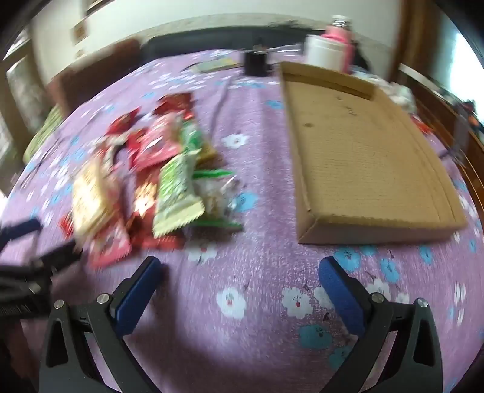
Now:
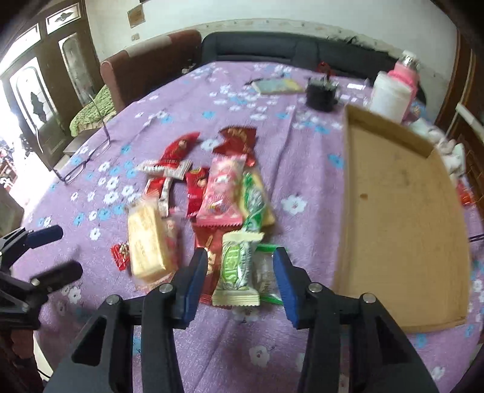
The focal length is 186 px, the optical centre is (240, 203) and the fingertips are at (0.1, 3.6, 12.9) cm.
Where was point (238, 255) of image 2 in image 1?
[174, 168]
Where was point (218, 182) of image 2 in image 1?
[155, 129]
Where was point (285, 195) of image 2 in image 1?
[225, 134]
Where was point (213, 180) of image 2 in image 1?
[151, 129]
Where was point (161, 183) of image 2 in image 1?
[105, 150]
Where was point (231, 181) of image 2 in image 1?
[168, 125]
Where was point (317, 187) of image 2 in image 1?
[258, 122]
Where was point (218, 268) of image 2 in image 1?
[157, 195]
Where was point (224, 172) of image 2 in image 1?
[160, 122]
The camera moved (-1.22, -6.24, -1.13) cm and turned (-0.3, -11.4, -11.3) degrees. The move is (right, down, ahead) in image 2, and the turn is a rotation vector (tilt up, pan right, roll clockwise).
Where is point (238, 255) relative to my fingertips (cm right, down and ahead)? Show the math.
In image 1: (174, 168)
Lens distortion: small
Without the rotation = (174, 168) rotated by (0.3, 11.4, 11.3) degrees = (221, 160)
Disparity in y = 160 − 255 = -95 px
Pixels from centre = 160 − 203 = -43 px
Depth = (focal length × move down − pixels from centre × move ahead) / disparity = (186 × (-6.24) − (-43) × (-1.13)) / (-95) = (-1160.64 − 48.59) / (-95) = -1209.23 / (-95) = 12.7 cm
Right of the camera = (x − centre x) × depth / focal length = (238 − 240) × 12.7 / 186 = -0.1 cm
Down from the camera = (y − centre y) × depth / focal length = (255 − 203) × 12.7 / 186 = 3.6 cm
Offset = (right, down, depth) − fingertips = (-0.1, 3.6, 12.7) − (0.1, 3.6, 12.9) = (-0.2, 0.0, -0.2) cm
Between the fingers? yes
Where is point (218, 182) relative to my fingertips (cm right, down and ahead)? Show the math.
In image 1: (155, 129)
Lens distortion: too large to triangulate
Estimated depth ≈ 17.5 cm
Right of the camera = (x − centre x) × depth / focal length = (218 − 240) × 17.5 / 186 = -2.1 cm
Down from the camera = (y − centre y) × depth / focal length = (182 − 203) × 17.5 / 186 = -2.0 cm
Offset = (right, down, depth) − fingertips = (-2.1, -2.0, 17.5) − (0.1, 3.6, 12.9) = (-2.2, -5.6, 4.6) cm
Between the fingers? no
